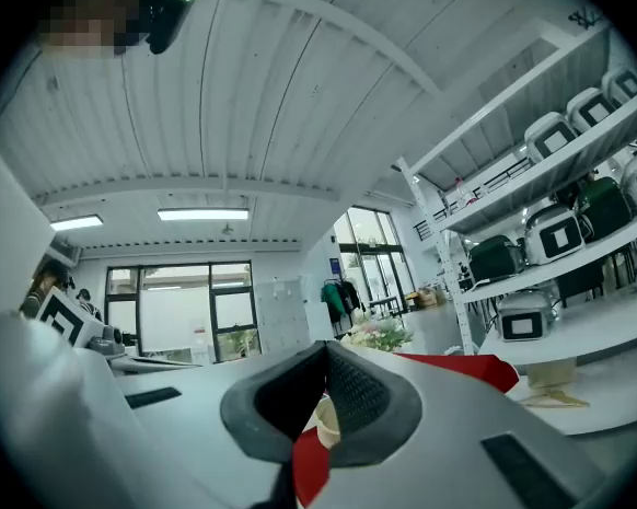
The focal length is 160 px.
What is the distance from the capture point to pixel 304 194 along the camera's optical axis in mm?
2384

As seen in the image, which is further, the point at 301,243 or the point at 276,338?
the point at 301,243

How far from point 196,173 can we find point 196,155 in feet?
0.90

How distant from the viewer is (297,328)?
3096 mm

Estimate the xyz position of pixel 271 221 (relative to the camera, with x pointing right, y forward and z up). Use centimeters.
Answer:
(-91.3, 316.6, 64.6)

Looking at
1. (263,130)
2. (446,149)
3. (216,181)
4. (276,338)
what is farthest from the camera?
(276,338)

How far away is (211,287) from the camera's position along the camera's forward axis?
3.30 meters

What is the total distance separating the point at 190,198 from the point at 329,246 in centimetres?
349.2

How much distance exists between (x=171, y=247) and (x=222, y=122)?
2.94m

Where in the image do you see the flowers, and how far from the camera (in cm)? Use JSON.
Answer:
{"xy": [380, 334], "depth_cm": 43.8}

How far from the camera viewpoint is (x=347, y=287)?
3.98 meters

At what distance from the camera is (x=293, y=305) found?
3255 mm

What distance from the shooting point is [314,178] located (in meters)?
2.32

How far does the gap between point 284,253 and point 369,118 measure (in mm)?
3299

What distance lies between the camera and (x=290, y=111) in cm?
133.0

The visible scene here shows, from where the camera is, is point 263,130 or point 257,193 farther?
point 257,193

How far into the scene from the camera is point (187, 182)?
1.68 meters

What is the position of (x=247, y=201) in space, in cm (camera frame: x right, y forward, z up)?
(-111.8, 246.2, 83.4)
